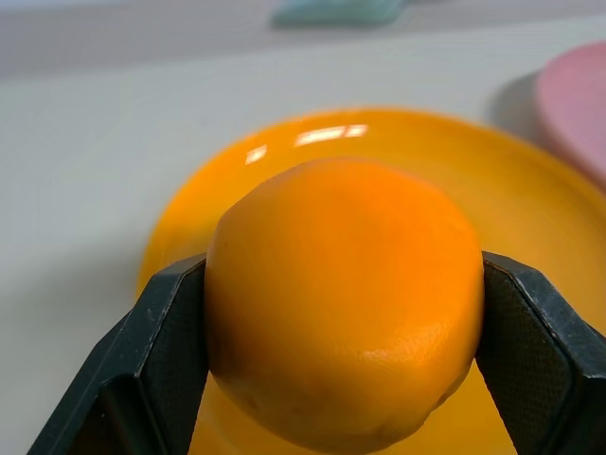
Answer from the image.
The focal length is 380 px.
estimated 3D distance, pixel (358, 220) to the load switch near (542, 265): Can't see any load switch
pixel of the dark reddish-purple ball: Not in the image
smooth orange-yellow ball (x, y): (346, 298)
